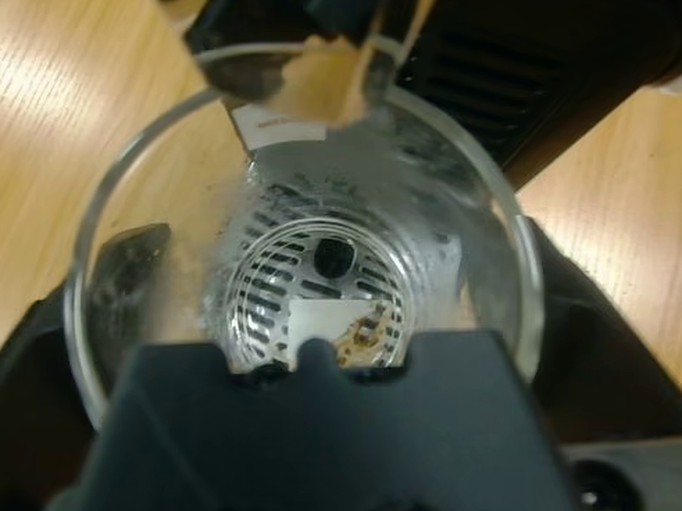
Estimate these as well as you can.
Looking through the camera, the point at <584, 157> is about 7.2 inches away.
The depth of the point at <588, 300> is 3.1 inches.
Between the point at <484, 343> and the point at <160, 31>, the object deeper in the scene is the point at <160, 31>.
Depth-wise, of the point at <528, 72> and the point at <139, 13>, the nearer is the point at <528, 72>.
The depth of the point at <632, 68> is 2.5 inches.
